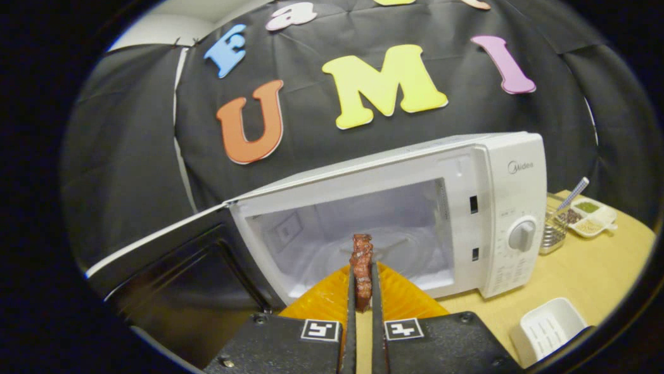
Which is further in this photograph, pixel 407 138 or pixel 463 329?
pixel 407 138

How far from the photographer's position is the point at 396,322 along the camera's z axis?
6.5 centimetres

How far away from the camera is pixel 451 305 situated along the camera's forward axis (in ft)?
0.681

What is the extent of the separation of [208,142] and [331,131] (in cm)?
55.6

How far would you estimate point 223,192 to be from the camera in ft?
2.621

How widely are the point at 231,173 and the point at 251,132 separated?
0.677 ft

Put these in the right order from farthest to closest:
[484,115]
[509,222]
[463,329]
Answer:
[484,115] > [509,222] > [463,329]

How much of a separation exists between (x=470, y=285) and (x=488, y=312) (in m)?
0.060

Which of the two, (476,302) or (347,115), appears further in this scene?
(347,115)

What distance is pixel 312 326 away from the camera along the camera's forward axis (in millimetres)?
64

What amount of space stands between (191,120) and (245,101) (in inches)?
12.79

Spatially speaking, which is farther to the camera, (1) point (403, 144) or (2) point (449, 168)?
(1) point (403, 144)

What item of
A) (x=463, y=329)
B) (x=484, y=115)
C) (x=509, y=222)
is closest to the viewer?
(x=463, y=329)

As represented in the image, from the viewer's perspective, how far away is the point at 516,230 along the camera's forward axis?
0.159 m

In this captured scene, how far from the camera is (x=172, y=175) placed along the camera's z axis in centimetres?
75.9

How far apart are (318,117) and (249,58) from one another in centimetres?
54.1

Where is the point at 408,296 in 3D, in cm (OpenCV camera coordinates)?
(3.9, 6.4, 8.9)

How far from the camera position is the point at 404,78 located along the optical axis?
610 mm

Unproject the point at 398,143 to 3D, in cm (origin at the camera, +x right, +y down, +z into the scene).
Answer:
(22.1, -17.0, 66.9)

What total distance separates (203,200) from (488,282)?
97.7 centimetres

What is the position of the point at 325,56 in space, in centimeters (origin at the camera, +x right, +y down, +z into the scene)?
(-3.9, -58.0, 67.2)

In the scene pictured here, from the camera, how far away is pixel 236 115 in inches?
30.45

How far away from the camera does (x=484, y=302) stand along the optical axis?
0.183 m
